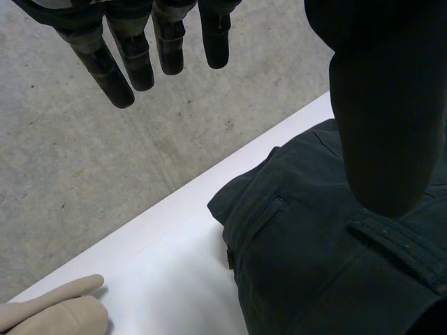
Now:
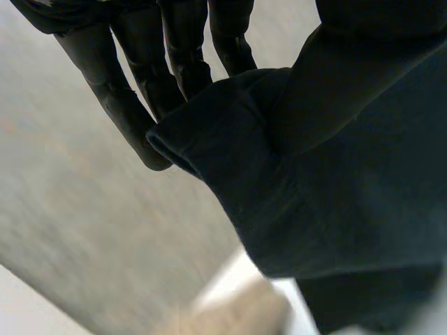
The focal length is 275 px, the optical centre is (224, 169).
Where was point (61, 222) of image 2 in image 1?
out of view
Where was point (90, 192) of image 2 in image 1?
out of view
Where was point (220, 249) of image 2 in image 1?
[72, 245]
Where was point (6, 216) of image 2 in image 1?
out of view
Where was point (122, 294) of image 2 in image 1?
out of view
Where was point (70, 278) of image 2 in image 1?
out of view
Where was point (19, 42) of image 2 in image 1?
out of view
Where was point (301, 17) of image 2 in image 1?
[245, 14]
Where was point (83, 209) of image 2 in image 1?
out of view
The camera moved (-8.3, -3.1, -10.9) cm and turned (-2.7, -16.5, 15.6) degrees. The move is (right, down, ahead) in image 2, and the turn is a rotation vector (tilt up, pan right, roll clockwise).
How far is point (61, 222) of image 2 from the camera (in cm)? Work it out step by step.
Match in image 1: out of view, so can't triangulate
Depth by eye ≈ 64.3 cm
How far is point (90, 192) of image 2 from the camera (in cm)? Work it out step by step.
Match in image 1: out of view, so can't triangulate
Depth by eye ≈ 65.4 cm
